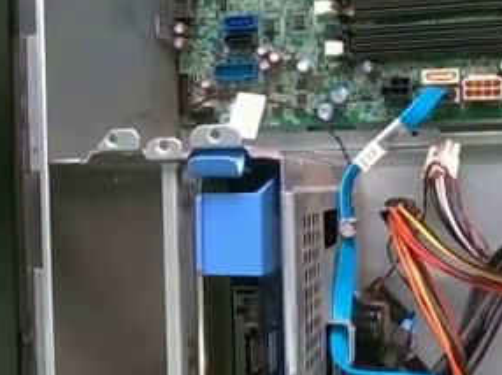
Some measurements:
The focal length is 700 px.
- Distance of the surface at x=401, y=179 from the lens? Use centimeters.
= 35.9
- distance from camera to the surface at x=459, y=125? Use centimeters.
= 34.2
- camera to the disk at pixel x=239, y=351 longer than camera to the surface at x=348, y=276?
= no
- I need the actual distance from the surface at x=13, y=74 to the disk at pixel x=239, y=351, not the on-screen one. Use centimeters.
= 11.7
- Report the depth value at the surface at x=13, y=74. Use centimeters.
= 23.4
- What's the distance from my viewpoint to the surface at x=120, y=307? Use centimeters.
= 32.9
